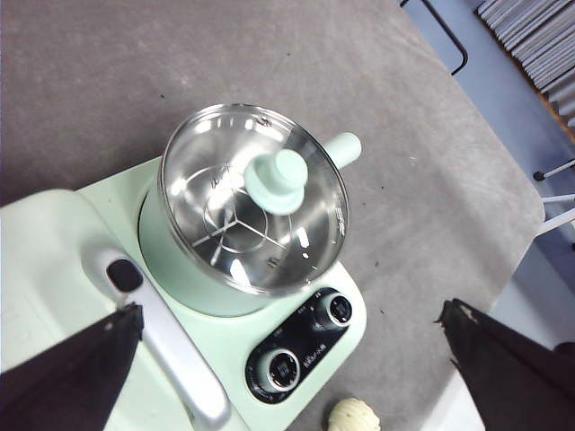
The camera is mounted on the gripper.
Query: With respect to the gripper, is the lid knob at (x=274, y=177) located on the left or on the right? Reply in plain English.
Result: To grasp the lid knob at (x=274, y=177), the jaws have to slide left.
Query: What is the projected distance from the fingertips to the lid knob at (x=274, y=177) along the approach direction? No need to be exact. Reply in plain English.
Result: Counting only the direction the gripper points, the lid knob at (x=274, y=177) is ahead of the jaw tips by 7 in.
